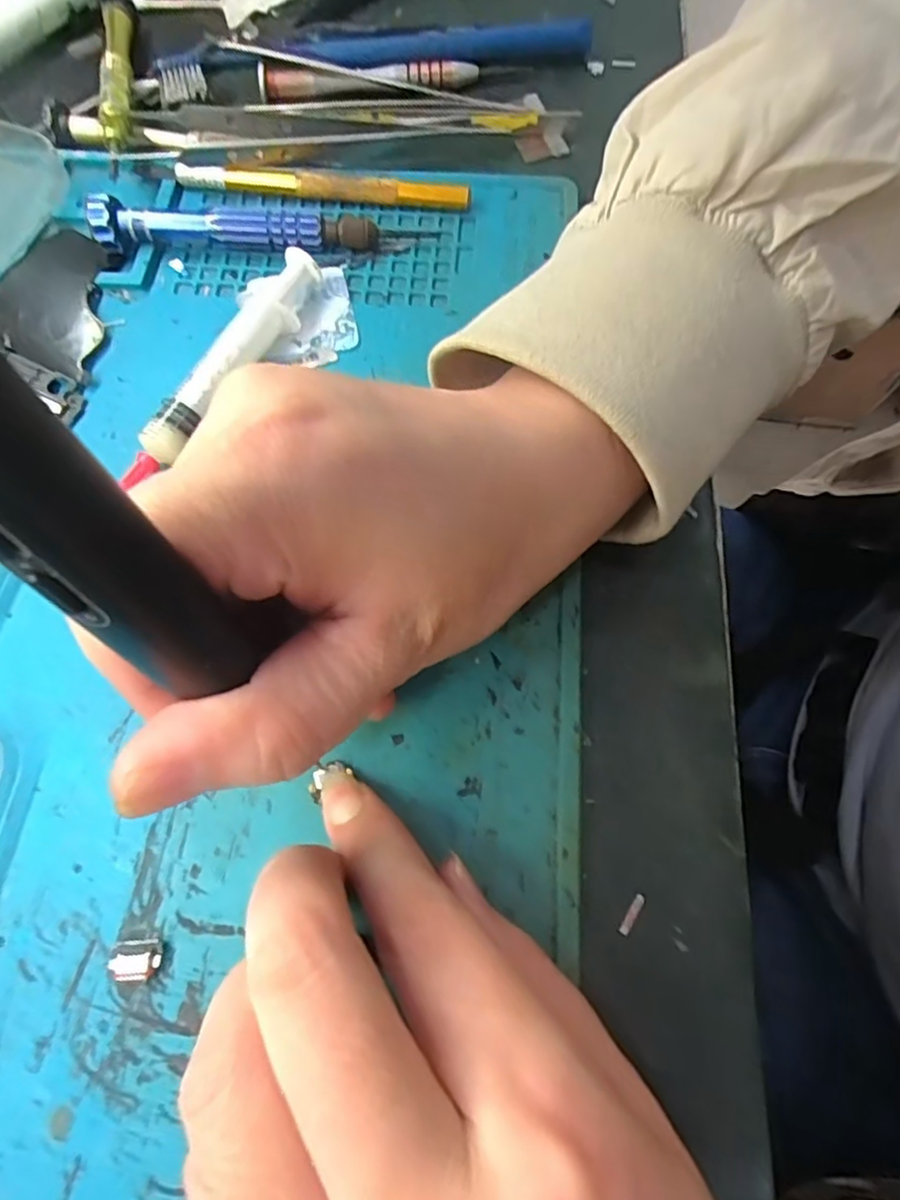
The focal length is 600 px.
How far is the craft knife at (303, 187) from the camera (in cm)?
23.4
